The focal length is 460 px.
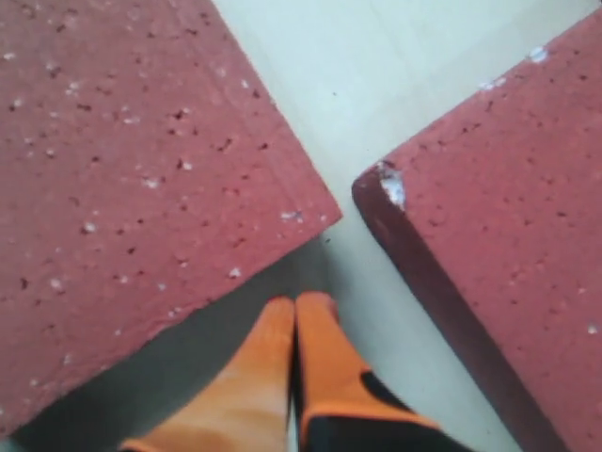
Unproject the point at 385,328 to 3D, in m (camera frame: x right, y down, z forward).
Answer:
(0.028, 0.040, 0.154)

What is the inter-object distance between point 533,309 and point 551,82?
0.186 feet

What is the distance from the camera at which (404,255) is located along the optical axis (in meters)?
0.137

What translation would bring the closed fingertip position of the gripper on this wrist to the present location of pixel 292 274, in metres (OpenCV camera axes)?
(-0.002, -0.010, 0.033)

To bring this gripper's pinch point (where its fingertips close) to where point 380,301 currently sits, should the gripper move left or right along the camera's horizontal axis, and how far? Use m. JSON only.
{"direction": "right", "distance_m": 0.027}

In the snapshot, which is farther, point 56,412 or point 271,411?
point 56,412

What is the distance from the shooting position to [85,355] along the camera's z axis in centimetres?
10.1

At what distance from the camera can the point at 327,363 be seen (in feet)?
0.276

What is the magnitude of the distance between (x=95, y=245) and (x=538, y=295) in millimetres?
105

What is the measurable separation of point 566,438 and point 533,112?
0.080 metres

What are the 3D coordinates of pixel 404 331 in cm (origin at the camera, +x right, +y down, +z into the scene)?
(3.5, 4.1, 15.5)

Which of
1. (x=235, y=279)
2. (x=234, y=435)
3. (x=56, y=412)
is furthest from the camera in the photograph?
(x=56, y=412)

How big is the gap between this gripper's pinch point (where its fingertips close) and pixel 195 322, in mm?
46

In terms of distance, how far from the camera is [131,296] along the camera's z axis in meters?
0.103

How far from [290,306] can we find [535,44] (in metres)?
0.128

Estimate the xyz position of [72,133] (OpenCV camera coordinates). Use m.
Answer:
(-0.051, -0.017, 0.105)

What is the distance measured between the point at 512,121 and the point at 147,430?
141 millimetres

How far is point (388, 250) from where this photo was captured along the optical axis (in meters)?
0.153

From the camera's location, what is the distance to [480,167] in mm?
115

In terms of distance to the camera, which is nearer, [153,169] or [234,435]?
[234,435]

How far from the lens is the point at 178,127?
10.6cm

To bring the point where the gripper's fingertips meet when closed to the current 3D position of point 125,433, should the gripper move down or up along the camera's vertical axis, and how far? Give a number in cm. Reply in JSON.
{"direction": "down", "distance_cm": 4.0}

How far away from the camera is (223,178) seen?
10.6 cm

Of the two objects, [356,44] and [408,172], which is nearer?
[408,172]

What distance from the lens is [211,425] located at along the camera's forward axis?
6.4cm

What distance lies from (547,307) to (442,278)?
0.083 feet

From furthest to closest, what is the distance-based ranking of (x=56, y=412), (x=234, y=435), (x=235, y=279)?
(x=56, y=412)
(x=235, y=279)
(x=234, y=435)
